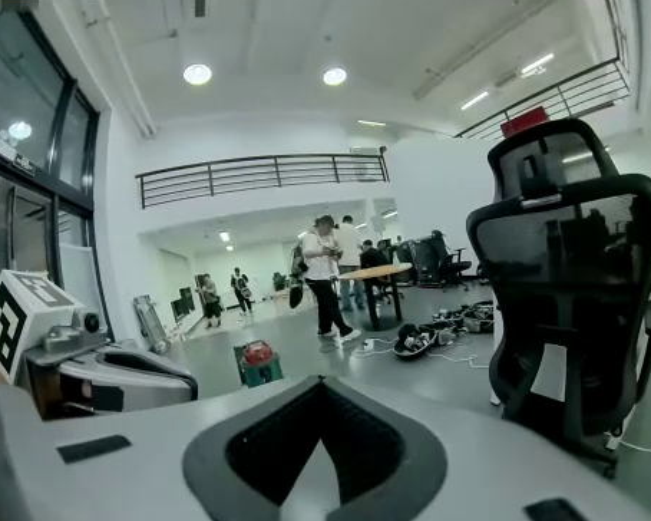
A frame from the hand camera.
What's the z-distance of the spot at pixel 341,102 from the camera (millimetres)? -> It's 5573 millimetres away.
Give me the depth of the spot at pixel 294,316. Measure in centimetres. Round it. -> It's about 438 centimetres away.
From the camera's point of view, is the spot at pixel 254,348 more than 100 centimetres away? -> Yes
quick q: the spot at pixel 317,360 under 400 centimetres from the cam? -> Yes
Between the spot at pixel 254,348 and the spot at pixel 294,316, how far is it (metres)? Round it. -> roughly 2.74 metres
